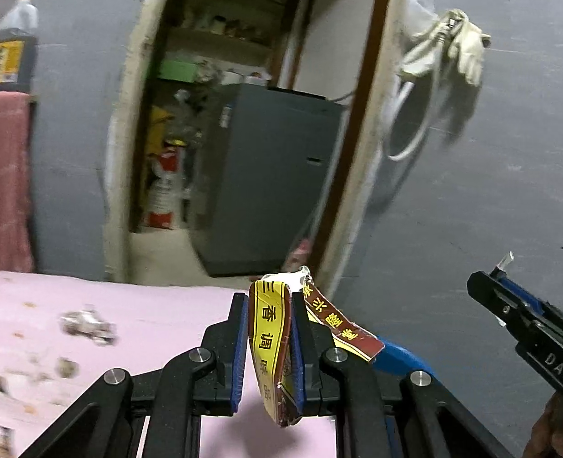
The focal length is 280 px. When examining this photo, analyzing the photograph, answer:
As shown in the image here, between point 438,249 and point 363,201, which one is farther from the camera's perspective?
point 363,201

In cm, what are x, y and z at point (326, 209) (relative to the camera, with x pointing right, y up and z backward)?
(16.3, 7.2, -100.7)

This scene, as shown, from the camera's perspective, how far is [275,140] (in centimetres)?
108.3

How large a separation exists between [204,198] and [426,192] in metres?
0.937

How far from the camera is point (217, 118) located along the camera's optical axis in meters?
1.148

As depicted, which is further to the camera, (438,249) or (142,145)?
(142,145)

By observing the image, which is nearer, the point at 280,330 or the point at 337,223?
the point at 280,330

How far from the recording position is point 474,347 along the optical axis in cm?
56.6

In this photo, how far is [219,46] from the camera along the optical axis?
1.576 meters

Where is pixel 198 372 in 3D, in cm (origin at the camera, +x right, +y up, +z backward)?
(-2.3, -4.0, -6.8)

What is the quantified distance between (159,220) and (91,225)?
3.139ft

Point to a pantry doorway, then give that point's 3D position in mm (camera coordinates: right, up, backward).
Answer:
(245, 105), at (-129, 460, -966)

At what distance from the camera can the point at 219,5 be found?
1435mm

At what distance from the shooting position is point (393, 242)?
0.889 metres

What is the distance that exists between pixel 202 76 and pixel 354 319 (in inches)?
63.18

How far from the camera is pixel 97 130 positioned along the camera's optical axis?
510mm

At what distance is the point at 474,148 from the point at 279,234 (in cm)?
89.9

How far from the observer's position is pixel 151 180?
57.52 inches
